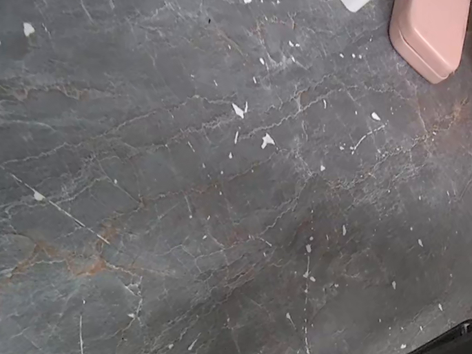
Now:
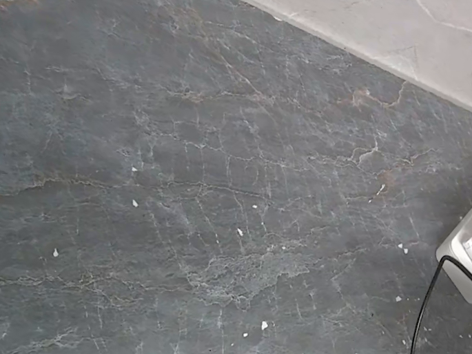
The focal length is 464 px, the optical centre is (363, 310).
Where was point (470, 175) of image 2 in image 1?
out of view
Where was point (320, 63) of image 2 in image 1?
out of view
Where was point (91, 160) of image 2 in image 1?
out of view
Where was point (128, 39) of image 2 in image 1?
out of view
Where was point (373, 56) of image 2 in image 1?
out of view
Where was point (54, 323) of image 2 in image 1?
out of view
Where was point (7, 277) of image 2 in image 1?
out of view
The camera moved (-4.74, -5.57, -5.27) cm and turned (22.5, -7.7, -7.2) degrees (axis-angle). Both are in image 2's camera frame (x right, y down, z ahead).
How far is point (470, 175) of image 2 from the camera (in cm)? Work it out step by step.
In image 1: out of view, so can't triangulate
Estimated depth ≈ 55.7 cm
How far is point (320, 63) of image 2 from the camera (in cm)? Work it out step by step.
In image 1: out of view, so can't triangulate
Estimated depth ≈ 46.0 cm
